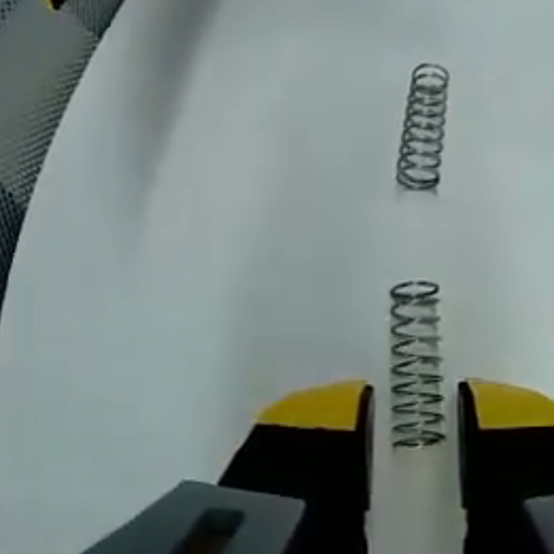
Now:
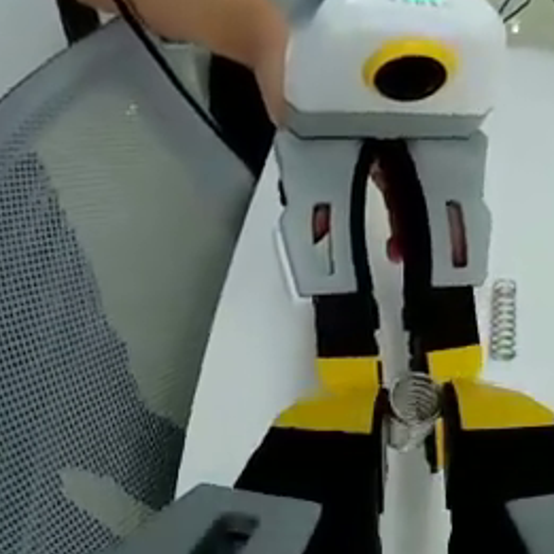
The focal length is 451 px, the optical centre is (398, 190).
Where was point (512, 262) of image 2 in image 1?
[453, 50]
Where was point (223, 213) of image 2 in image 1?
[86, 21]
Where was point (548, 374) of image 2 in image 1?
[500, 216]
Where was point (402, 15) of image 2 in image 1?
out of view
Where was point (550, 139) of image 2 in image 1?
out of view
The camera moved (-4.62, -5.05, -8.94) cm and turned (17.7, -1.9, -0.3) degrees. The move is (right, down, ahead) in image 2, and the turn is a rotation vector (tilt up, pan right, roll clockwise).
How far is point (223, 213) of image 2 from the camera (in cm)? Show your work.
Same point in image 1: (86, 21)
Lens distortion: too large to triangulate
Depth by eye ≈ 32.4 cm
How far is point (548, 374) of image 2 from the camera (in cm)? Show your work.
Same point in image 1: (500, 216)
Lens distortion: too large to triangulate
Depth by eye ≈ 24.0 cm
